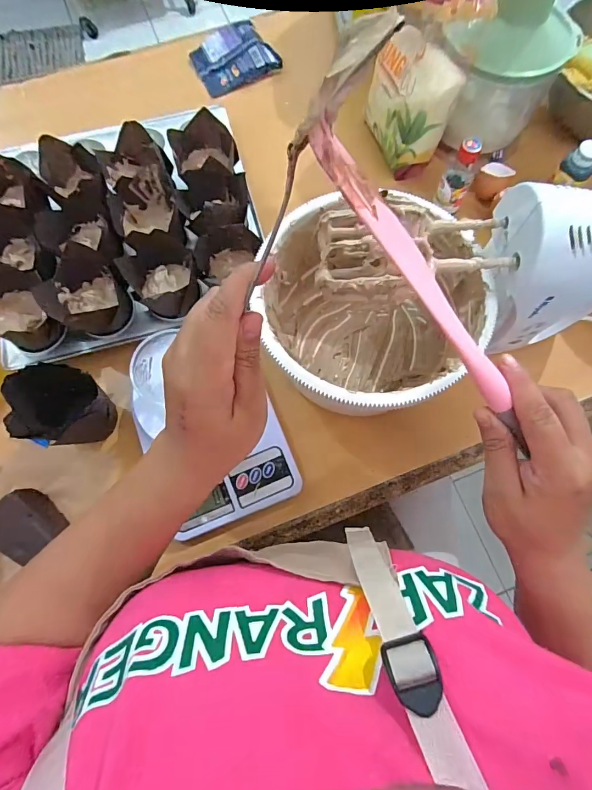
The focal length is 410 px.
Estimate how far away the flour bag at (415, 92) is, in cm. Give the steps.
Endpoints: (440, 48), (389, 171)
Real size ≈ 15.6 cm
Apparent size = √((440 − 389)² + (171 − 48)²) = 133 px
Distance from the camera = focal length × real size / apparent size = 410 × 15.6 / 133 = 48.1 cm
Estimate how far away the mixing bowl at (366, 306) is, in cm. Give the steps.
Endpoints: (251, 306), (497, 306)
Real size ≈ 24.0 cm
Apparent size = 497 − 251 = 246 px
Distance from the camera = focal length × real size / apparent size = 410 × 24.0 / 246 = 40.0 cm
